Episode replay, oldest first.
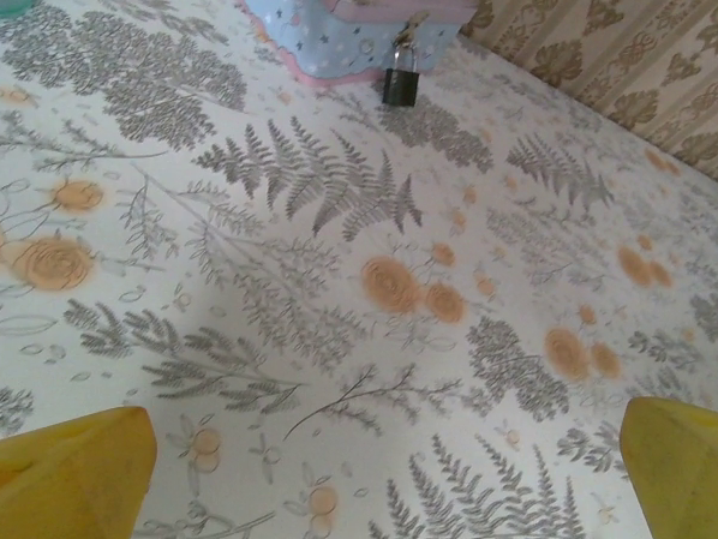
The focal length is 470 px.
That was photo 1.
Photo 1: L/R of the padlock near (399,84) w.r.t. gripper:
right
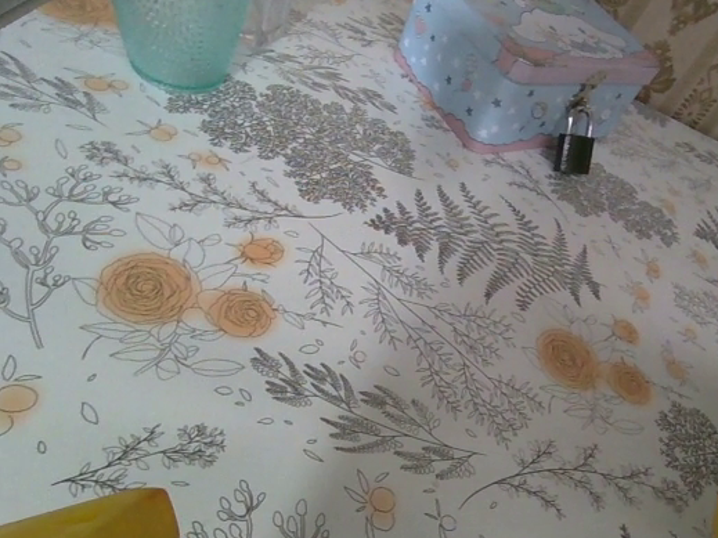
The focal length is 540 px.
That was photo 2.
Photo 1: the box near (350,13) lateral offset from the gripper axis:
left 0.021 m
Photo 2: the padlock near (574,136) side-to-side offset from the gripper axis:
right 0.105 m
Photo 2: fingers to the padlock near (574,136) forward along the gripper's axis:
0.359 m
